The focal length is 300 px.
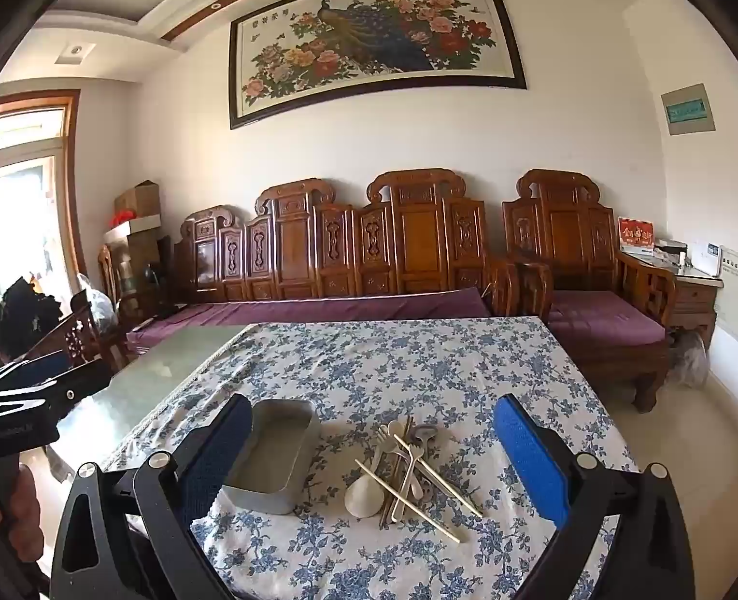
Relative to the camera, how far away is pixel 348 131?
148.8 centimetres

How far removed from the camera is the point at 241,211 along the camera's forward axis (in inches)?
69.50

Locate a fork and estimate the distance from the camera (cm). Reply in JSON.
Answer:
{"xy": [382, 436], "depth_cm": 46.6}

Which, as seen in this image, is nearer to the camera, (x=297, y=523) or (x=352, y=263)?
(x=297, y=523)

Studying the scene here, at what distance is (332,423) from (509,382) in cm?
37.1

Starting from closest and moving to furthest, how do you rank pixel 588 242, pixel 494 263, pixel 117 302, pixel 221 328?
pixel 221 328, pixel 494 263, pixel 588 242, pixel 117 302

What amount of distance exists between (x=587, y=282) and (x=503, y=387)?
1207 millimetres

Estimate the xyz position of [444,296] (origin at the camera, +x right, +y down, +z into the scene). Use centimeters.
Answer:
(36.6, -1.7, 141.3)

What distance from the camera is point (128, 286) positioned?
161.6cm

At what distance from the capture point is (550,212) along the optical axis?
4.336ft

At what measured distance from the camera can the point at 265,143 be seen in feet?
5.230

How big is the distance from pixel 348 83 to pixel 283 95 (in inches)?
16.21

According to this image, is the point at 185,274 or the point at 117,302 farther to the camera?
the point at 185,274

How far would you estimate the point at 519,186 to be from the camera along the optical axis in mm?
1356

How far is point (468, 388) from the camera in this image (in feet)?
1.851

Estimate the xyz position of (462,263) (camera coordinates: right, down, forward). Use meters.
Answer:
(0.480, -0.193, 1.469)

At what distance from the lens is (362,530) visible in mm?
295

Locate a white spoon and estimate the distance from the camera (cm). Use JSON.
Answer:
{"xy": [363, 497], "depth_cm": 32.8}

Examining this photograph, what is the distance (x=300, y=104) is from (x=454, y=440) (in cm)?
182.0
